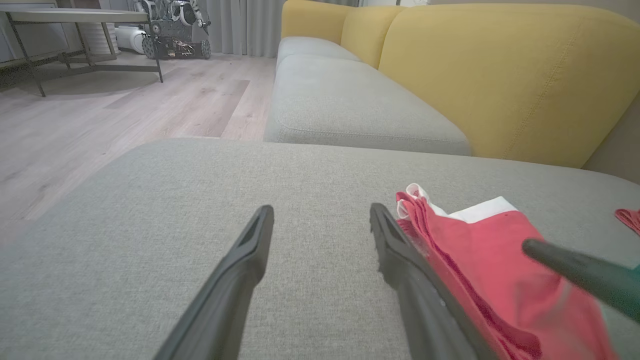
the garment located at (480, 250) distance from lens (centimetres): 20.1
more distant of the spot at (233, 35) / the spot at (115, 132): spot at (233, 35)
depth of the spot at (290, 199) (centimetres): 28.7
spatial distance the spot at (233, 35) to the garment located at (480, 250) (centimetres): 382.5
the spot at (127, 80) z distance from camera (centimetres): 183.0
